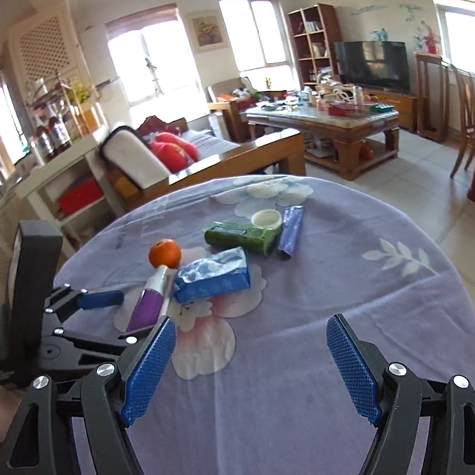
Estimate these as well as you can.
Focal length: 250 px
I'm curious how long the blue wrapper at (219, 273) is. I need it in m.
About 0.072 m.

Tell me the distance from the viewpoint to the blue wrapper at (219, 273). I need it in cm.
About 22.1 cm.

